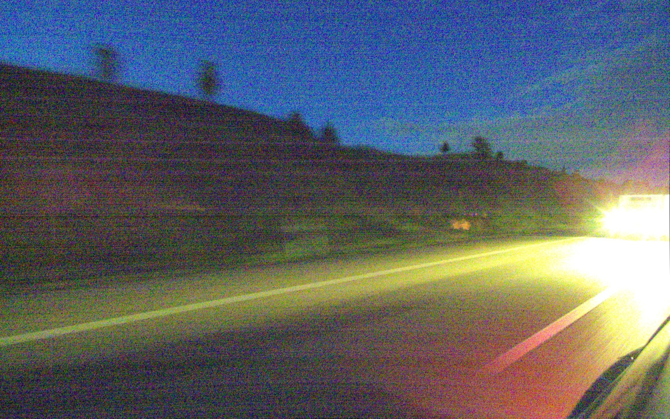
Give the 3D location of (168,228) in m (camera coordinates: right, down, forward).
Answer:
(-5.72, 0.79, 12.23)

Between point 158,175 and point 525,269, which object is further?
point 158,175

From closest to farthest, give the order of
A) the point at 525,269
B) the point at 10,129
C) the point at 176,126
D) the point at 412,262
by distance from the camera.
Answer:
the point at 525,269 → the point at 412,262 → the point at 10,129 → the point at 176,126

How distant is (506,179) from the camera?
138 feet

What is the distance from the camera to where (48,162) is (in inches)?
512

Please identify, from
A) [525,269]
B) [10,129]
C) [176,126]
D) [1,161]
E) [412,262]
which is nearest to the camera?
[525,269]

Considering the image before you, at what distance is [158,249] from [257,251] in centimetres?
306

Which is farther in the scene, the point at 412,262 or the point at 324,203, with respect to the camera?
the point at 324,203

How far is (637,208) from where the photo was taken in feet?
63.8

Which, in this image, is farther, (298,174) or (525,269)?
(298,174)

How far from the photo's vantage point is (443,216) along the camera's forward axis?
77.9 ft

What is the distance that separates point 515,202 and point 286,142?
80.7 feet

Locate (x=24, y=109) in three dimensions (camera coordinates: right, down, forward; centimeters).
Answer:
(-1314, -395, 1490)

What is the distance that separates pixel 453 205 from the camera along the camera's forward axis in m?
26.1

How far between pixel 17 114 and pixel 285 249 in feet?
43.5

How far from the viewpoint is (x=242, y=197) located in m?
15.7

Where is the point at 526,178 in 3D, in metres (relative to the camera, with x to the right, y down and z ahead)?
(28.49, -3.74, 50.39)

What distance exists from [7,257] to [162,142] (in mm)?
9803

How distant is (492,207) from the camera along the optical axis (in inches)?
1177

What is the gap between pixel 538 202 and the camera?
3910 cm

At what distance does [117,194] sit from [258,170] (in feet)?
24.5

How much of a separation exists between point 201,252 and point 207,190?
4.89m

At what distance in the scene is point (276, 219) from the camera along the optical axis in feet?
50.8
